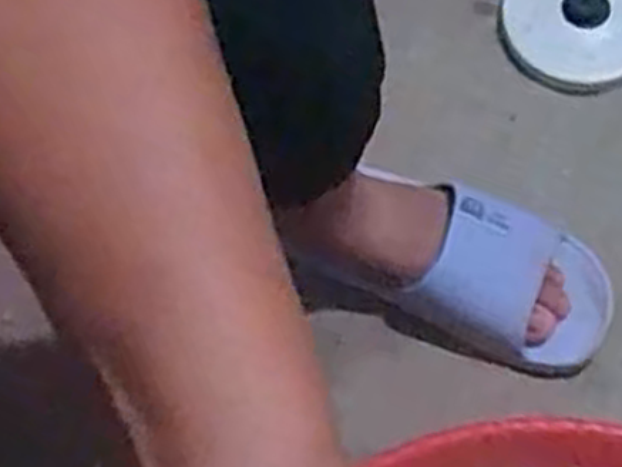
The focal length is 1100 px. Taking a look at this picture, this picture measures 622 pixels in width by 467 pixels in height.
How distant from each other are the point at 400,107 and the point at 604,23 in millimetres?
167

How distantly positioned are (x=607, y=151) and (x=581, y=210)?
0.163 feet

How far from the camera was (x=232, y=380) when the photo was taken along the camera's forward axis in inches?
9.93

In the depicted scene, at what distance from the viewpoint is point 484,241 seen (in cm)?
72.9

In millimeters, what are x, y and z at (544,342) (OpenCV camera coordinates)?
(157, 74, 732)

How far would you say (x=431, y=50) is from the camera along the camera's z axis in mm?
837

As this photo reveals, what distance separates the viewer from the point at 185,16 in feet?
0.927

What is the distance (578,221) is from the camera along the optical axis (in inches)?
30.72

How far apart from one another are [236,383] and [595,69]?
24.43 inches

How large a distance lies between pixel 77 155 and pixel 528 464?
51.0 cm

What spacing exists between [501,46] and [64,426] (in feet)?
1.374

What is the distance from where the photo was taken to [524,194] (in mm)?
792

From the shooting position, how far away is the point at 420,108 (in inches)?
32.34

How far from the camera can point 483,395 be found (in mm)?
748

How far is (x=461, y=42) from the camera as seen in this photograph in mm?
838

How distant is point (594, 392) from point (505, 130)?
204 millimetres

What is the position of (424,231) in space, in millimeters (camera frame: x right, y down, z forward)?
(77, -1, 735)

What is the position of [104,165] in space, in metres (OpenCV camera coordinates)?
(-0.048, -0.016, 0.261)
